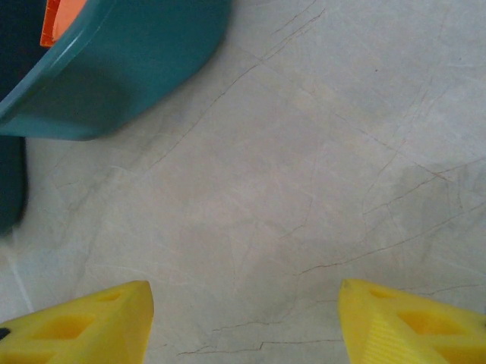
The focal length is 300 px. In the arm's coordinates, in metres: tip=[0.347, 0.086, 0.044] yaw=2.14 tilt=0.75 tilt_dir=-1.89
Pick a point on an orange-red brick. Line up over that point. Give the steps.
Orange-red brick: pixel (61, 19)
Going straight down, the gripper lands at: (285, 275)
Offset right in the image ≈ -0.106 m
Offset up in the image ≈ 0.128 m
Image right, in the arm's axes = (cos(yaw), sin(yaw)) = (cos(2.14), sin(2.14)) = (-0.539, 0.842)
Image up, in the arm's axes = (-sin(yaw), cos(yaw)) = (-0.842, -0.539)
Move = offset right * image right + offset up * image up = -0.106 * (-0.539, 0.842) + 0.128 * (-0.842, -0.539) = (-0.051, -0.158) m
Goal = tip + move = (0.347, 0.086) + (-0.051, -0.158) = (0.296, -0.072) m
Distance to move = sqrt((-0.051)^2 + (-0.158)^2) = 0.166 m
Already lined up (within 0.02 m)? 0.166 >= 0.02, so no
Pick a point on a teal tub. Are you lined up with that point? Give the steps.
Teal tub: pixel (137, 61)
Going straight down, the gripper lands at: (285, 275)
Offset right in the image ≈ -0.042 m
Offset up in the image ≈ 0.085 m
Image right, in the arm's axes = (cos(yaw), sin(yaw)) = (cos(2.14), sin(2.14)) = (-0.539, 0.842)
Image up, in the arm's axes = (-sin(yaw), cos(yaw)) = (-0.842, -0.539)
Move = offset right * image right + offset up * image up = -0.042 * (-0.539, 0.842) + 0.085 * (-0.842, -0.539) = (-0.049, -0.081) m
Goal = tip + move = (0.347, 0.086) + (-0.049, -0.081) = (0.298, 0.005) m
Distance to move = sqrt((-0.049)^2 + (-0.081)^2) = 0.095 m
Lined up (within 0.02 m)? 0.095 >= 0.02, so no
